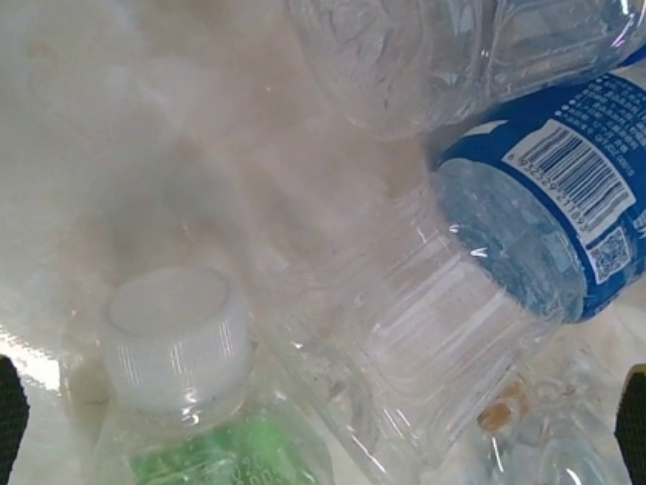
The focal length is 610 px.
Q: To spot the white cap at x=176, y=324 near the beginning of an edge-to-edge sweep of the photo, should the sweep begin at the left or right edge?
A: left
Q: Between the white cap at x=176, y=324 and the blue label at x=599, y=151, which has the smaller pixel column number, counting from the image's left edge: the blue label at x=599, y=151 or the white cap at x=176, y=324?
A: the white cap
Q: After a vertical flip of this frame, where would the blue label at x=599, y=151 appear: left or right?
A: right
